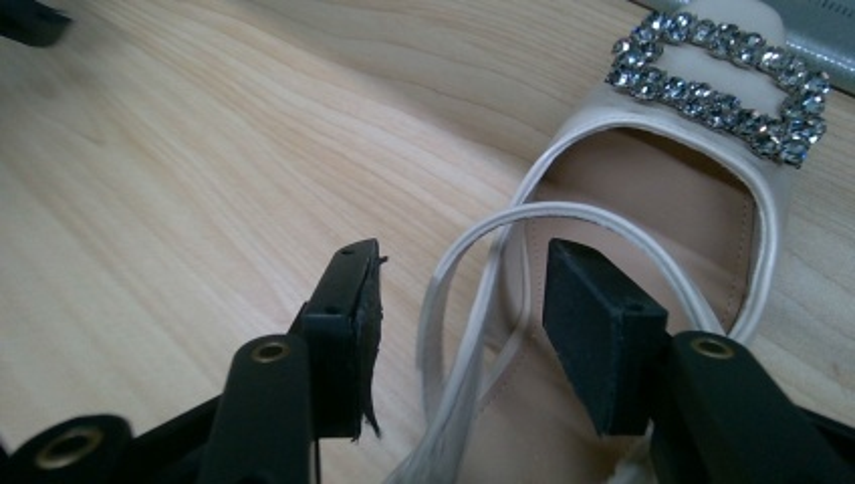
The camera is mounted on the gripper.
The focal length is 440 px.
Is the rhinestone buckle wider than what fits between fingers that open to 1 cm? Reply YES or NO.
Answer: YES
Considering the location of the shelved sandal near column 664, row 170, what displacement along the camera's left/right, up/down and forward/back would the rhinestone buckle near column 781, row 136 need to reach it?
Answer: 2 cm left, 1 cm down, 3 cm forward
